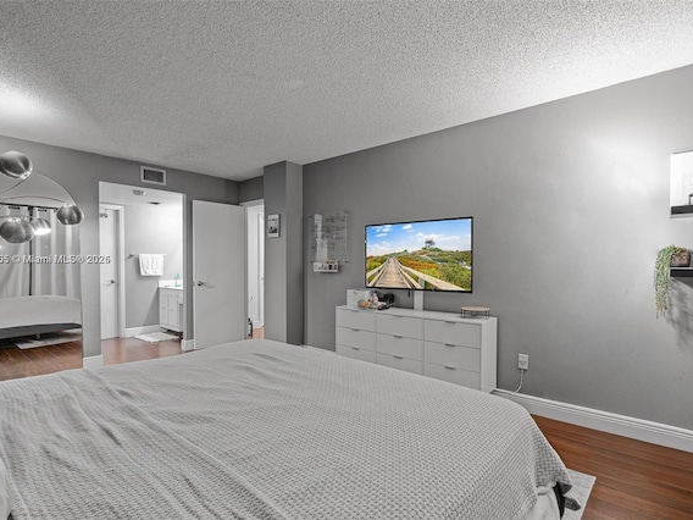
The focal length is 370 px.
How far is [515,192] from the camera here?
10.4 feet

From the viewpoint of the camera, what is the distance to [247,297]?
18.4 feet

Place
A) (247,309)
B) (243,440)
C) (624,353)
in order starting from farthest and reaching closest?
(247,309) > (624,353) > (243,440)

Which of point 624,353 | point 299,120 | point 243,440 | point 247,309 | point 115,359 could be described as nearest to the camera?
point 243,440

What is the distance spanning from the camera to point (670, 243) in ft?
8.13

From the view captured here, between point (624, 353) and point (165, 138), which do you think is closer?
point (624, 353)

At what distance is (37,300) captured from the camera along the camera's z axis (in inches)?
149

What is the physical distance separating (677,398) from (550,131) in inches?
82.2

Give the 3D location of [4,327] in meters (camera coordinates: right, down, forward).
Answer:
(-3.34, 0.66, 3.57)

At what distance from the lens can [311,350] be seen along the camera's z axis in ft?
7.43

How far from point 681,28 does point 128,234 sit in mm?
6966

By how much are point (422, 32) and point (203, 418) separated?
2.21m

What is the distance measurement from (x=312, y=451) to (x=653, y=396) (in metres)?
2.66

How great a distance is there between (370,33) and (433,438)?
6.79ft

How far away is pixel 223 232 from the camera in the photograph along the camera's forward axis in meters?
5.37

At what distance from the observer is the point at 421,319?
3.33 m

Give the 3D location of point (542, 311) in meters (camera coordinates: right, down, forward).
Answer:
(1.59, 0.42, 3.02)

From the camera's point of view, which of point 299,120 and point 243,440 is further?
point 299,120

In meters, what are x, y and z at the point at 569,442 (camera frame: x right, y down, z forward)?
(1.54, 1.26, 2.56)

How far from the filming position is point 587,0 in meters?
1.83

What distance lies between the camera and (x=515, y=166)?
3.16m

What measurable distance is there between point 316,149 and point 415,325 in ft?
7.40
